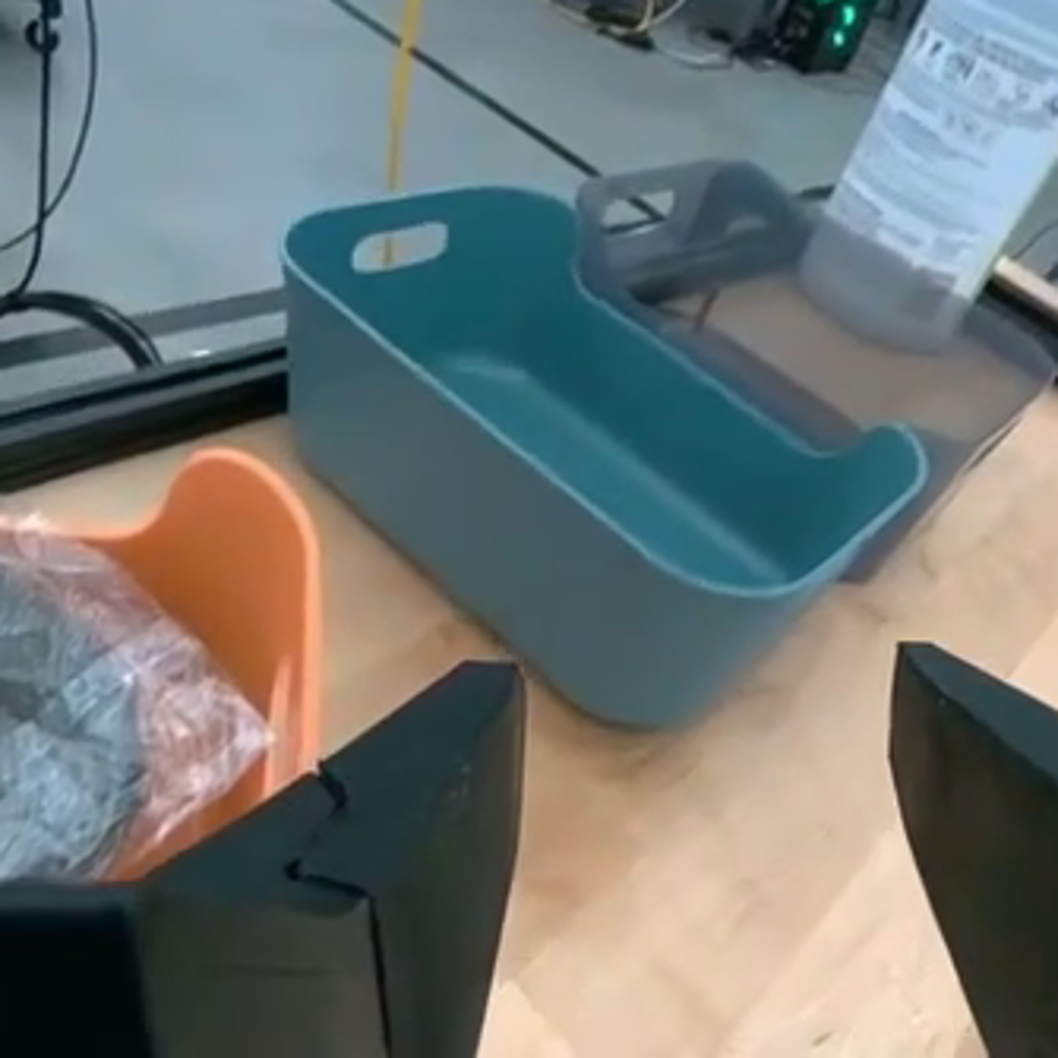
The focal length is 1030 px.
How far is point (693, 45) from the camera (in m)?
4.244
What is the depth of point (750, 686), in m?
0.349
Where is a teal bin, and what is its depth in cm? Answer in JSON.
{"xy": [623, 570], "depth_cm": 26.5}
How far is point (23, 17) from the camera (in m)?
2.526
